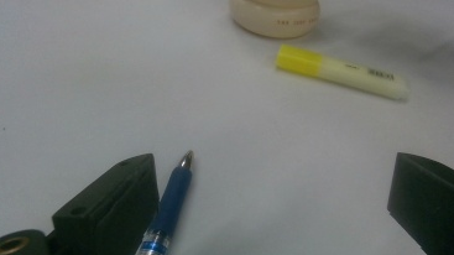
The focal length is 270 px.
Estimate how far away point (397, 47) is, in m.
0.316
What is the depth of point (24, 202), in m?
0.138
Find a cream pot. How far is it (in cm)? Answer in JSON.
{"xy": [276, 14], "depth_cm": 26.7}
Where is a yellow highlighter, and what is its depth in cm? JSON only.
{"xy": [343, 72], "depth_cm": 23.7}
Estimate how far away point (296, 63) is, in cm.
24.1
